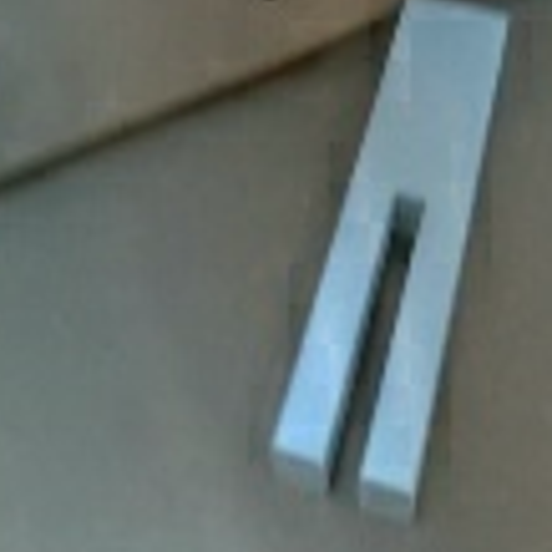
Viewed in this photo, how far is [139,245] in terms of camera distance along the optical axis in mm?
270

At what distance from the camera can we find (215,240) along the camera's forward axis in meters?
0.268

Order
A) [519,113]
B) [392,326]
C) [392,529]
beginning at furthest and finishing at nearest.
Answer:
[519,113]
[392,326]
[392,529]

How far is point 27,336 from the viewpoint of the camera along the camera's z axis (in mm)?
257

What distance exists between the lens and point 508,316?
24.5 cm

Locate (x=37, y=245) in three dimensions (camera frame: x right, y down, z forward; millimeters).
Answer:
(-77, -7, 273)

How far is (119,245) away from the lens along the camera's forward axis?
0.270 meters

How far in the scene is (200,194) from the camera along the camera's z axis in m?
0.278

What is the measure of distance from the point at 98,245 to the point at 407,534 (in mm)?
124

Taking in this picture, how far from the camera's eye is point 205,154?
0.937 feet

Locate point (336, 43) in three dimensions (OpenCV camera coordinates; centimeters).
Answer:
(2.4, -6.8, 30.6)

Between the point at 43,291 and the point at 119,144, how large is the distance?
0.165 feet

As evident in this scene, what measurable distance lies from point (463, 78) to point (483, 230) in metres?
0.042

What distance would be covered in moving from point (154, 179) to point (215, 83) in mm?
34

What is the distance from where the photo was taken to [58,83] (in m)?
0.277

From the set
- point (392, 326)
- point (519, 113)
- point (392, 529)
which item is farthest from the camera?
point (519, 113)

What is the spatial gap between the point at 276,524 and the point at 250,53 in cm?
13.2

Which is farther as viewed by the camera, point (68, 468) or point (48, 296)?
point (48, 296)

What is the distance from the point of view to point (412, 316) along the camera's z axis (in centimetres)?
23.0

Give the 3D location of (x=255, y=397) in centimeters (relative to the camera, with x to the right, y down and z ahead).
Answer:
(-0.5, 2.7, 24.0)

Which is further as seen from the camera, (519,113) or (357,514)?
(519,113)

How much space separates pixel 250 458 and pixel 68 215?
94 mm
